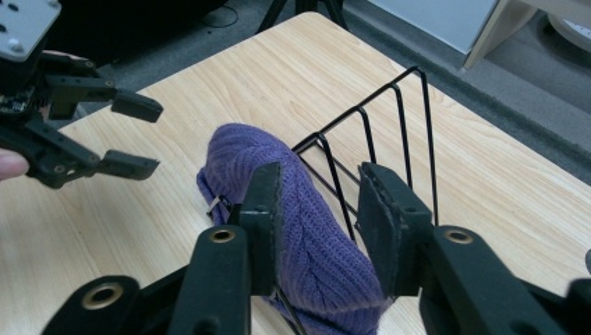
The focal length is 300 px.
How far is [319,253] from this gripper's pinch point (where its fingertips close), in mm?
54

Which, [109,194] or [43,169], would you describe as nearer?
[43,169]

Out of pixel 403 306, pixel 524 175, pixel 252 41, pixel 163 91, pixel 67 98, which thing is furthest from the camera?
pixel 252 41

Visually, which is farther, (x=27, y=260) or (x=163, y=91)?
(x=163, y=91)

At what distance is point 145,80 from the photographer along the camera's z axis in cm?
139.8

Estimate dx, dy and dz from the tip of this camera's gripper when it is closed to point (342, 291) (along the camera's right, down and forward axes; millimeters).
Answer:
(16, 58, 46)

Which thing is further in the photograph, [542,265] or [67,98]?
[542,265]

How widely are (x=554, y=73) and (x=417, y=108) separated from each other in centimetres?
134.4

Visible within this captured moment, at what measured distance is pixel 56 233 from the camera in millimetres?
323

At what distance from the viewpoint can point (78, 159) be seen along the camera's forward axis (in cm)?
21.2

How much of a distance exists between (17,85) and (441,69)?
145.4 centimetres

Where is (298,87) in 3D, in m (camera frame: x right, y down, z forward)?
(0.006, -0.117, 0.444)

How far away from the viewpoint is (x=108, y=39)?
1313 mm

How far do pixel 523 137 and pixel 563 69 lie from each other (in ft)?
1.63

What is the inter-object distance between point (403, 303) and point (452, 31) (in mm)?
1346

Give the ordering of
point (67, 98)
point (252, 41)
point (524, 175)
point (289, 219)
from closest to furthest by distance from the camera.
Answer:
point (289, 219)
point (67, 98)
point (524, 175)
point (252, 41)

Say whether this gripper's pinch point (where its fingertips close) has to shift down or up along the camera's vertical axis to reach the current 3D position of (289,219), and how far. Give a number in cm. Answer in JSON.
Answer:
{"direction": "down", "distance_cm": 1.9}

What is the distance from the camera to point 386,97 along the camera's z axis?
0.43 meters

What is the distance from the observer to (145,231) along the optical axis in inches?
12.79

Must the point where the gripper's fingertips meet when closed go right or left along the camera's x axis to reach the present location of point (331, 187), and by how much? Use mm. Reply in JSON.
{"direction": "right", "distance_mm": 33}

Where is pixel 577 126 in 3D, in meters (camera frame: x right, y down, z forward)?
(1.074, -0.155, 1.144)

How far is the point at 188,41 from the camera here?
1556 millimetres

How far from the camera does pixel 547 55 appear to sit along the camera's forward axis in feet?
4.50

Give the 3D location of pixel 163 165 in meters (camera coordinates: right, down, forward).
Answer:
(-0.161, -0.002, 0.371)

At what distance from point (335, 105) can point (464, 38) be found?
3.763 ft

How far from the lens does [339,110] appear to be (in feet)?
1.37

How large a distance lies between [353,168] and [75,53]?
142.9 cm
